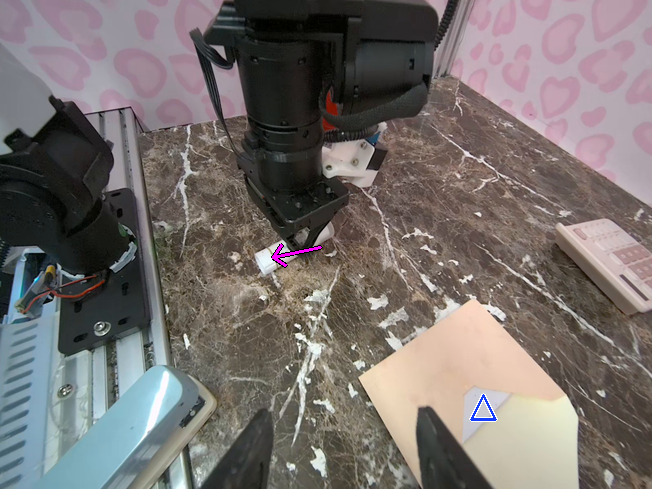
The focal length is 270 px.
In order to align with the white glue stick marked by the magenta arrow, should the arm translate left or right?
Looks like left.

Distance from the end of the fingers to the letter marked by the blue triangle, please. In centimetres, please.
Approximately 22.0 cm.

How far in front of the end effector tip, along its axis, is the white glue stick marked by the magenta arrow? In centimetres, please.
I'd say 20.3 cm.

